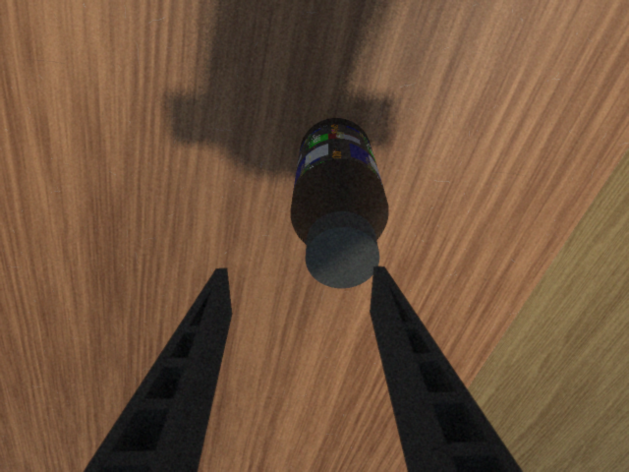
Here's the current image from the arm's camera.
ok so the bottle seen at 338,204 and the point at 30,313, which one is further away from the camera in this shot
(A) the point at 30,313
(B) the bottle seen at 338,204
A
Is the point at 533,256 or is the point at 34,55 the farther one from the camera?
(A) the point at 533,256
(B) the point at 34,55
A
i need the depth for the point at 546,450
(A) 284.9 cm
(B) 195.8 cm
B
Given 80 cm, is the point at 45,403 nearer the camera than that?
(A) Yes
(B) No
A
Estimate the camera's range to the point at 402,36.
(A) 11.0 cm
(B) 23.0 cm
B
How far does the point at 568,436 lie from the point of view of this shot?
(A) 339.2 cm
(B) 189.4 cm
B
